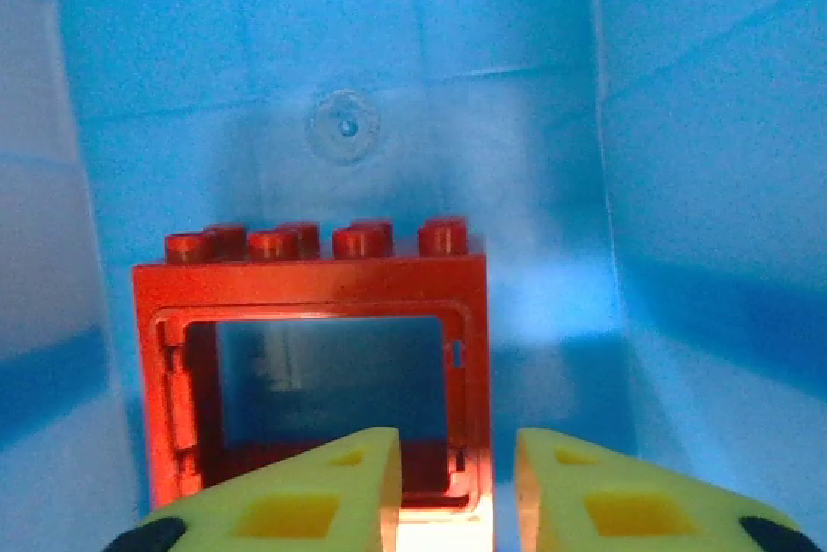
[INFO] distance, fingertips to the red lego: 2 in.
